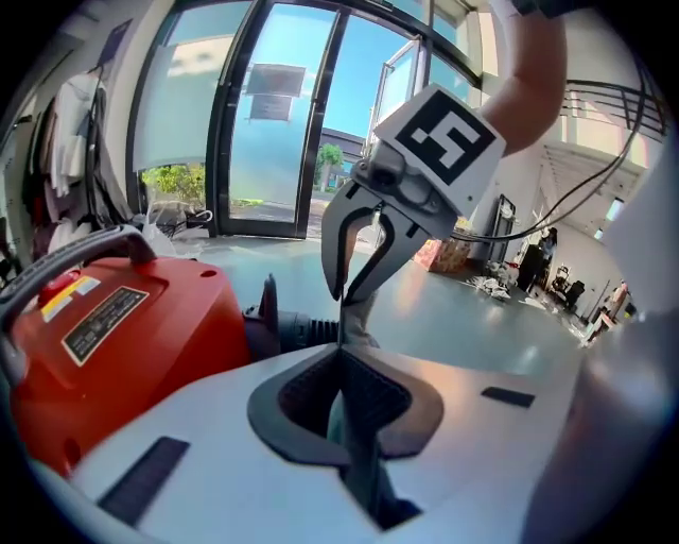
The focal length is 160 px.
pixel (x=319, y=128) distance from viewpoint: 103 centimetres
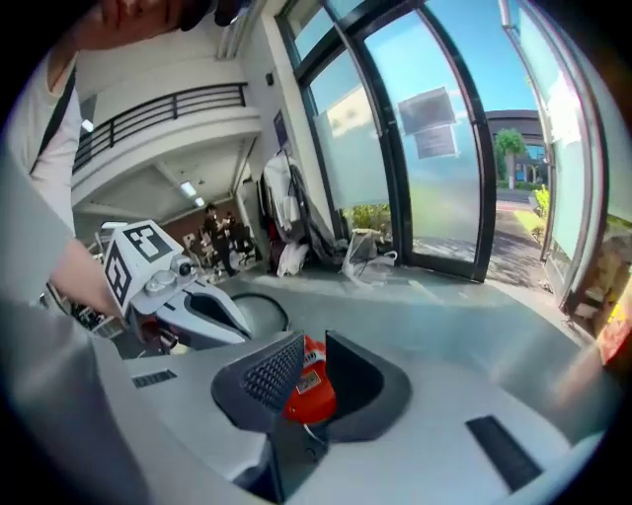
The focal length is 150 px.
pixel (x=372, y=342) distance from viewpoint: 76 centimetres
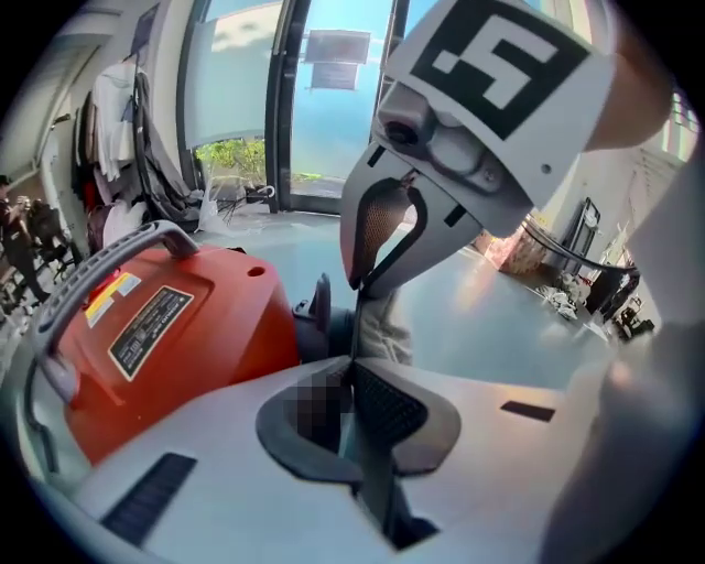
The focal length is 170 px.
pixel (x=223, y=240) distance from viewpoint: 88 centimetres
